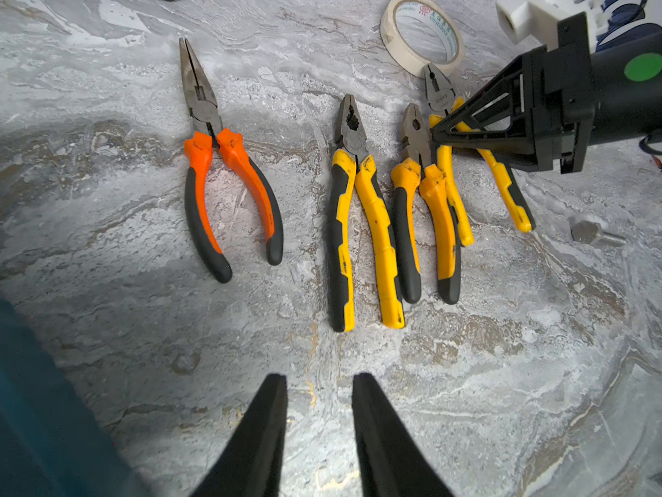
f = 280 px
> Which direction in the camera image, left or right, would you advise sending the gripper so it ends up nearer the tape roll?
right
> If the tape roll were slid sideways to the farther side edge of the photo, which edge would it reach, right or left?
left
